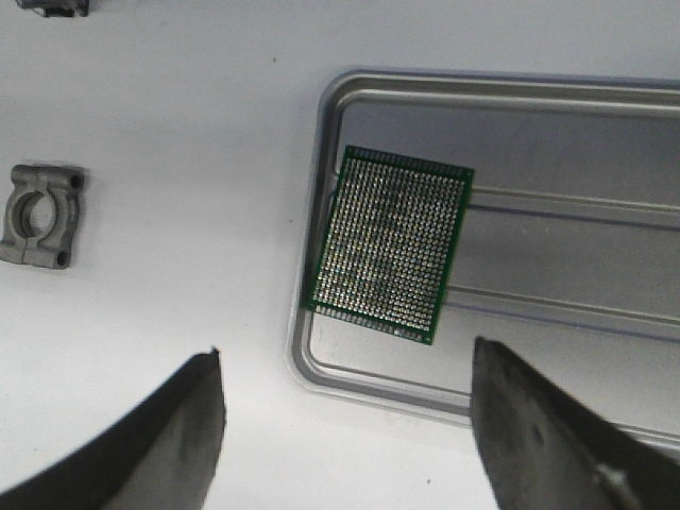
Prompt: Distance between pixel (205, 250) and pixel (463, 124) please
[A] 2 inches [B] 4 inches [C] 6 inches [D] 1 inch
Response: C

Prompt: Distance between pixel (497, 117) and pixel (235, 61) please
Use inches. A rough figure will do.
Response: 5 inches.

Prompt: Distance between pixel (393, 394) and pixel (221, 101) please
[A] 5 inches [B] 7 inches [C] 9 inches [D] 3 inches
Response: B

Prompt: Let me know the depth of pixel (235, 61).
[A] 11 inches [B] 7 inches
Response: A

